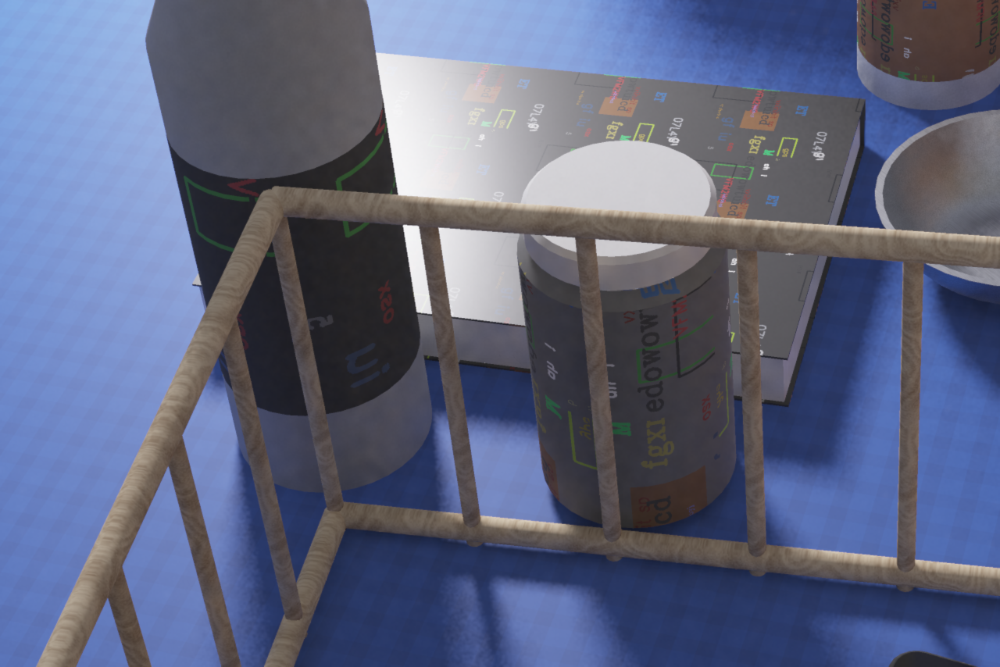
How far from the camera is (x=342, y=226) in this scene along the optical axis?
825mm

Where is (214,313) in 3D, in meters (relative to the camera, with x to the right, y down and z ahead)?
(-0.088, -0.006, 0.739)

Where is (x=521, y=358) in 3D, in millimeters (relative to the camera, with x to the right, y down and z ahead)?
(8, 10, 938)

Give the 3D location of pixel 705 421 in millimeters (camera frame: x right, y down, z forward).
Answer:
(72, 31, 843)

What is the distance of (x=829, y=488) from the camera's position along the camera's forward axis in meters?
0.879

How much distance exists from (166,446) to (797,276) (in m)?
0.318

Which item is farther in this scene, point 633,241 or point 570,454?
point 570,454

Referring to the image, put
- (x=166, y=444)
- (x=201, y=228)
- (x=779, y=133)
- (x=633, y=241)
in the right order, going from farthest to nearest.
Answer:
(x=779, y=133) > (x=201, y=228) > (x=633, y=241) > (x=166, y=444)

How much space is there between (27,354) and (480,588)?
9.27 inches

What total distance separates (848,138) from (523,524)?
0.238m

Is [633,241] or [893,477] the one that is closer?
[633,241]

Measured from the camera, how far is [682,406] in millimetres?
831

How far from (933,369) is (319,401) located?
243mm

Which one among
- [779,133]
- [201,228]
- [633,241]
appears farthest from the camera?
[779,133]

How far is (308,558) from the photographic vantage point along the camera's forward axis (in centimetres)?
86.3

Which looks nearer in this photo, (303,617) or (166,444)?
(166,444)

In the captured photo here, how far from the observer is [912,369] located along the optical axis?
0.768 metres

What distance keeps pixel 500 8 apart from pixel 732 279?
10.10 inches

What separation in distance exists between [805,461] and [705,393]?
7.5cm

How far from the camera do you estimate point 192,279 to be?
1003 millimetres

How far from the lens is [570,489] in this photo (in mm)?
866

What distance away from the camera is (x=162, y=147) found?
1075mm

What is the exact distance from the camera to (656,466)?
84.5 centimetres
